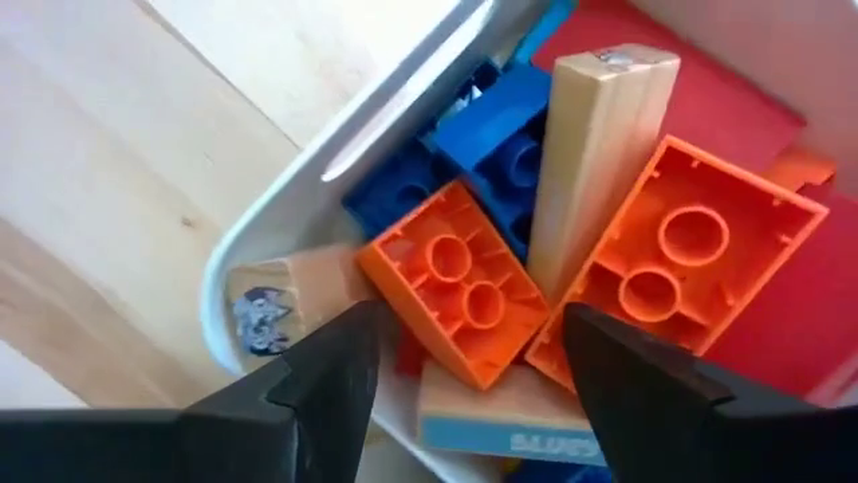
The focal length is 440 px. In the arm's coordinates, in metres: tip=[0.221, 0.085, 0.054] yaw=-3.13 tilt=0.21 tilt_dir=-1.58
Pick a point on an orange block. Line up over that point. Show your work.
Orange block: pixel (443, 267)
Spot straight below the gripper: (476, 311)
Offset right in the picture ≈ -0.009 m
Offset up in the picture ≈ 0.010 m
Picture right, in the arm's axes = (cos(yaw), sin(yaw)) = (cos(-3.13), sin(-3.13)) = (-1.000, -0.012)
Picture up, in the arm's axes = (-sin(yaw), cos(yaw)) = (0.012, -1.000)
Move = offset right × picture right + offset up × picture up = -0.009 × (-1.000, -0.012) + 0.010 × (0.012, -1.000) = (0.009, -0.010) m
Target = tip + move = (0.221, 0.085) + (0.009, -0.010) = (0.230, 0.075) m
Length of the move = √(0.009² + (-0.010)²) = 0.013 m
Lined up before moving (within 0.02 m)? 0.013 < 0.02, so yes
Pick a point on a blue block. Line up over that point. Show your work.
Blue block: pixel (409, 176)
Spot straight below the gripper: (476, 311)
Offset right in the picture ≈ -0.019 m
Offset up in the picture ≈ 0.034 m
Picture right, in the arm's axes = (cos(yaw), sin(yaw)) = (cos(-3.13), sin(-3.13)) = (-1.000, -0.012)
Picture up, in the arm's axes = (-sin(yaw), cos(yaw)) = (0.012, -1.000)
Move = offset right × picture right + offset up × picture up = -0.019 × (-1.000, -0.012) + 0.034 × (0.012, -1.000) = (0.019, -0.034) m
Target = tip + move = (0.221, 0.085) + (0.019, -0.034) = (0.240, 0.051) m
Length of the move = √(0.019² + (-0.034)²) = 0.039 m
Lined up before moving (within 0.02 m)? 0.039 ≥ 0.02, so no
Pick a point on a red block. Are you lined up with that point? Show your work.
Red block: pixel (725, 116)
Spot straight below the gripper: (476, 311)
Offset right in the picture ≈ 0.066 m
Offset up in the picture ≈ 0.050 m
Picture right, in the arm's axes = (cos(yaw), sin(yaw)) = (cos(-3.13), sin(-3.13)) = (-1.000, -0.012)
Picture up, in the arm's axes = (-sin(yaw), cos(yaw)) = (0.012, -1.000)
Move = offset right × picture right + offset up × picture up = 0.066 × (-1.000, -0.012) + 0.050 × (0.012, -1.000) = (-0.065, -0.051) m
Target = tip + move = (0.221, 0.085) + (-0.065, -0.051) = (0.156, 0.034) m
Length of the move = √((-0.065)² + (-0.051)²) = 0.083 m
Lined up (within 0.02 m)? 0.083 ≥ 0.02, so no
